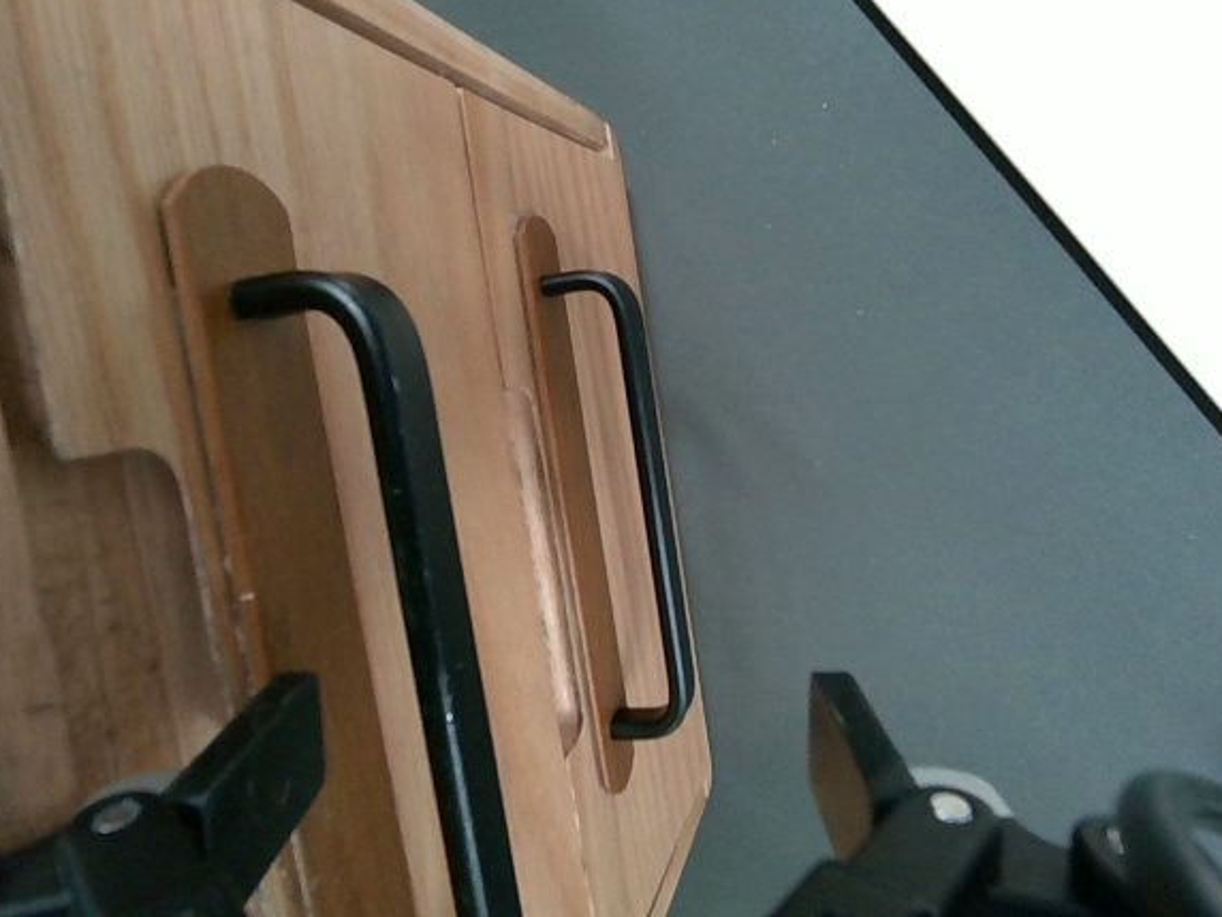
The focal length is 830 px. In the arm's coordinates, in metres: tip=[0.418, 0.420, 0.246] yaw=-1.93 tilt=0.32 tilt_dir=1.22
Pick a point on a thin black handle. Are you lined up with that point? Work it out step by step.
Thin black handle: pixel (635, 723)
Where the gripper would land: (764, 443)
Error right in the picture ≈ -0.027 m
Error up in the picture ≈ -0.082 m
Picture right, in the arm's axes = (cos(yaw), sin(yaw)) = (cos(-1.93), sin(-1.93)) = (-0.352, -0.936)
Picture up, in the arm's axes = (-sin(yaw), cos(yaw)) = (0.936, -0.352)
Move = error right × picture right + error up × picture up = -0.027 × (-0.352, -0.936) + (-0.082) × (0.936, -0.352) = (-0.067, 0.054) m
Goal = tip + move = (0.418, 0.420) + (-0.067, 0.054) = (0.351, 0.474) m
Length of the move = √((-0.067)² + 0.054²) = 0.086 m
Lined up (within 0.02 m)? 0.086 ≥ 0.02, so no
